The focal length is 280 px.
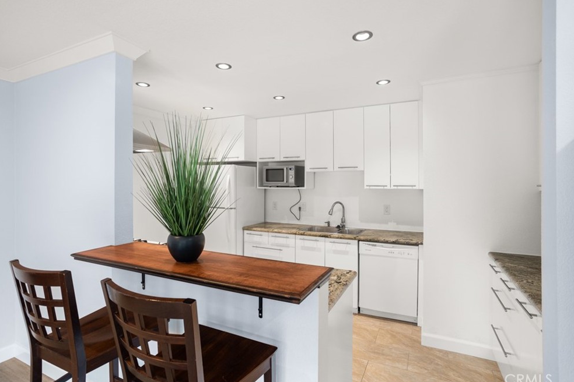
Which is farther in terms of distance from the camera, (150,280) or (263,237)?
(263,237)

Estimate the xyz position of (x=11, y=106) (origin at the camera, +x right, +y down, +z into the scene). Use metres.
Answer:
(-2.37, -0.73, 2.43)

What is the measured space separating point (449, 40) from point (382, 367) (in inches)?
98.7

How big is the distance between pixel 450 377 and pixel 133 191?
3620 mm

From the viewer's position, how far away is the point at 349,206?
3.92 metres

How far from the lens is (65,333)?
141 cm

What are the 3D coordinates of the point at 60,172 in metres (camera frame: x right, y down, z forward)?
(-1.71, -0.14, 2.14)

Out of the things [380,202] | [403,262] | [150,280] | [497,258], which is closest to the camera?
[150,280]

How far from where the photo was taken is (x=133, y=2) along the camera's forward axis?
4.89 ft

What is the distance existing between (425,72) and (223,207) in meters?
2.84

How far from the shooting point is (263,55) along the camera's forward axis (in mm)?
2104

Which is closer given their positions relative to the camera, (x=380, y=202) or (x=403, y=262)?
(x=403, y=262)

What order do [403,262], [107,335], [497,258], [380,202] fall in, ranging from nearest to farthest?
[107,335] < [497,258] < [403,262] < [380,202]

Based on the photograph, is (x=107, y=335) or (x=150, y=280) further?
(x=150, y=280)

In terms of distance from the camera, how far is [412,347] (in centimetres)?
261

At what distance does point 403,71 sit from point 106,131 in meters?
2.35

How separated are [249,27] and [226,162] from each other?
8.51 ft

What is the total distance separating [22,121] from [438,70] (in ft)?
11.6

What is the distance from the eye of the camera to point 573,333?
88 centimetres

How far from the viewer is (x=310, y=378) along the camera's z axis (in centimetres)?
123

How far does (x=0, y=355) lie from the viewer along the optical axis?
2.37 metres

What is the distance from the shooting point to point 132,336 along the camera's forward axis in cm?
114

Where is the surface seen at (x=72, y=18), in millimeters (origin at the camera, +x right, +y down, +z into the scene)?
(-1248, -1002, 1639)
